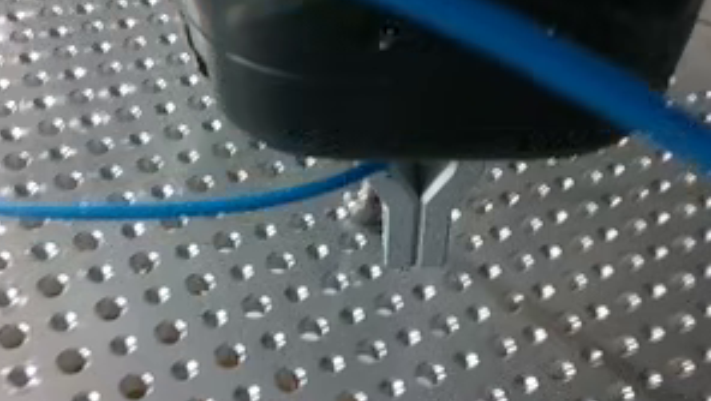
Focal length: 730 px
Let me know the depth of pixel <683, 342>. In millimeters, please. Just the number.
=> 257
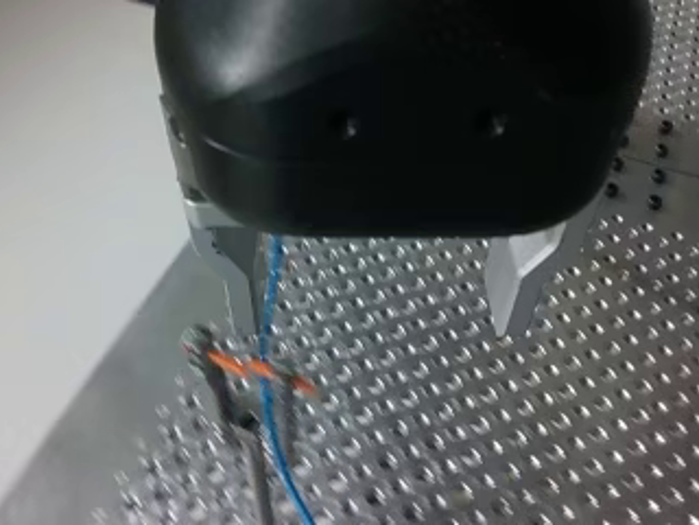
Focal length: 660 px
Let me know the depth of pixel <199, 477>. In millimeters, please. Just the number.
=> 340
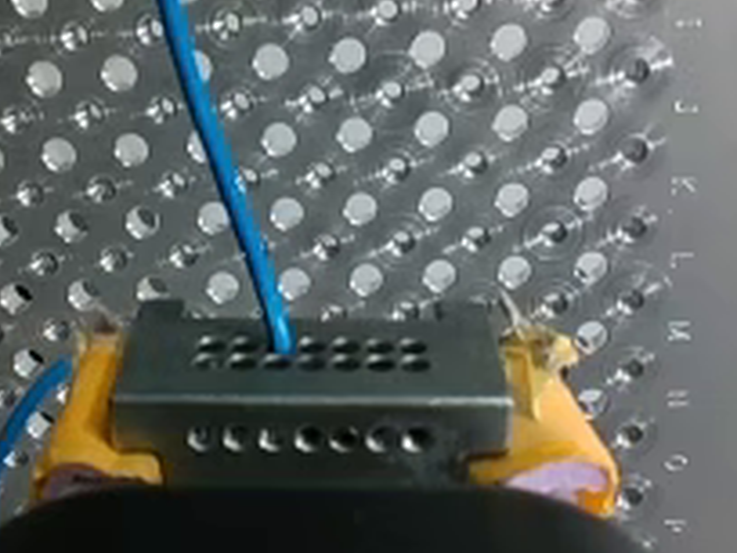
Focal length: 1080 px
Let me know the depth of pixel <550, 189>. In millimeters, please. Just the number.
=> 285
